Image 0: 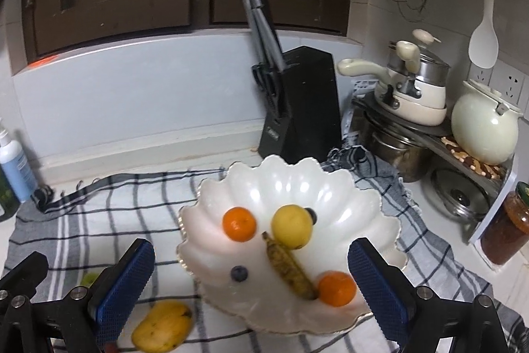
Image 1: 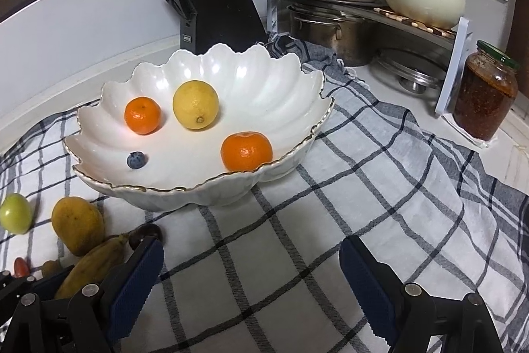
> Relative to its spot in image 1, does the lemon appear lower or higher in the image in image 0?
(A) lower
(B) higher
A
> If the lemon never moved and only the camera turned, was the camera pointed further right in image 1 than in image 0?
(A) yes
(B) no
A
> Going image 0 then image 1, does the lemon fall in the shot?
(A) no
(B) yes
A
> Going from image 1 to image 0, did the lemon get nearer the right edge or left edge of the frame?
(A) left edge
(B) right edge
B
